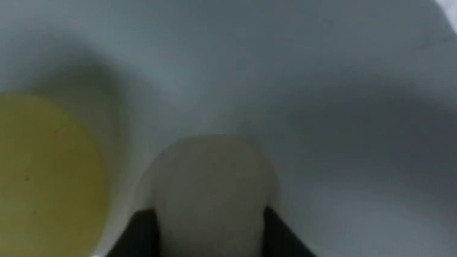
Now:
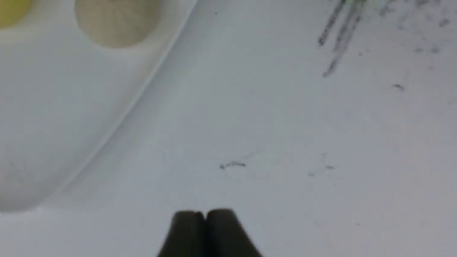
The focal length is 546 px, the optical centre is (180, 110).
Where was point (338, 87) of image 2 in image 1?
out of view
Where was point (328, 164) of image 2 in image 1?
out of view
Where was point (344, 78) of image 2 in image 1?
out of view
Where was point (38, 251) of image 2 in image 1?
out of view
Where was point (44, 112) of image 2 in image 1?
out of view
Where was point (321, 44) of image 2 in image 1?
out of view
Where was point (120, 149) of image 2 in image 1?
out of view
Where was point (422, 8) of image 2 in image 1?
out of view
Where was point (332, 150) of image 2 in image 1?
out of view
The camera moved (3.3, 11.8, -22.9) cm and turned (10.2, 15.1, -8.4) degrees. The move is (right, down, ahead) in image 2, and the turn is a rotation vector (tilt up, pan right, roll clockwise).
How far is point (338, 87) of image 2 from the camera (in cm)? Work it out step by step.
Same point in image 1: out of view, so can't triangulate
Depth by eye ≈ 36.6 cm
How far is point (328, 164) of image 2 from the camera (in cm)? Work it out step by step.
Same point in image 1: out of view, so can't triangulate
Depth by eye ≈ 35.9 cm
